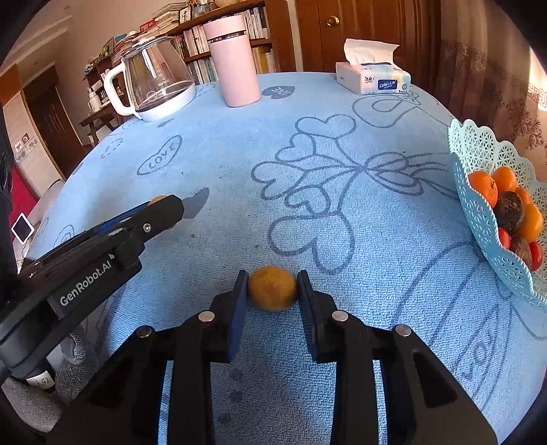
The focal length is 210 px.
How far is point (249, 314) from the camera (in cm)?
11.7
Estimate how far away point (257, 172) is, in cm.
19.2
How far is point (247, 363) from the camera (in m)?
0.098
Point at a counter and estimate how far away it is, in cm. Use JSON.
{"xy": [239, 164], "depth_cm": 20.4}
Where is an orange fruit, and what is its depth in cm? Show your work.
Pixel: (272, 288)
Opposite edges: (272, 265), (272, 312)
Apparent size = 312 - 265 = 47 px
Actual size ~ 2.5 cm
Distance = focal length * actual size / apparent size = 210 * 2.5 / 47 = 11.2 cm
